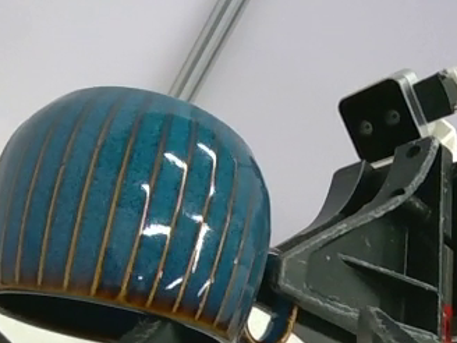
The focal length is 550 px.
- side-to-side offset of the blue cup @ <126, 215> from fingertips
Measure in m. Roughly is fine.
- Left: 0.03 m
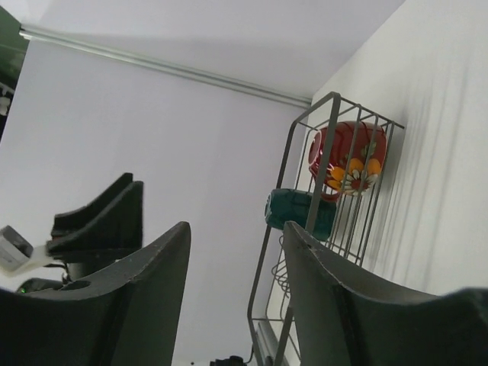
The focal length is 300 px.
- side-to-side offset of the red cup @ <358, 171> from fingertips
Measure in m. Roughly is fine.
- Right: 0.16 m
